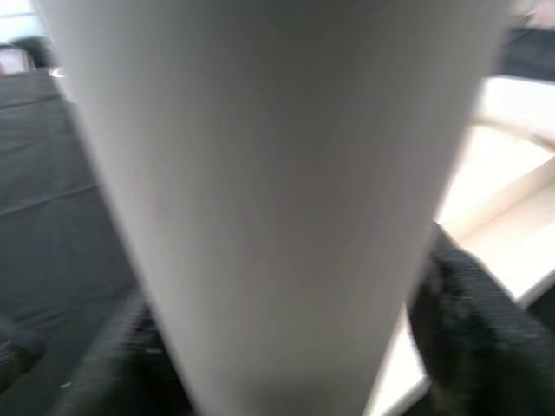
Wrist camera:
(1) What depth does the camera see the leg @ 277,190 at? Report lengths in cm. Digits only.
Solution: 4.5
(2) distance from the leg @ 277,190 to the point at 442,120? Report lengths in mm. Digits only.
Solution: 23
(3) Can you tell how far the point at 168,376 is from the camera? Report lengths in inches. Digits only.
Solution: 2.5
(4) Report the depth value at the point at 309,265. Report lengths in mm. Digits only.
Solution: 51
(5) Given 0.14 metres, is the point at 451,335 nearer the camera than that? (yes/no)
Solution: yes
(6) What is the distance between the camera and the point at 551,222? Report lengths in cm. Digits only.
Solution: 24.0
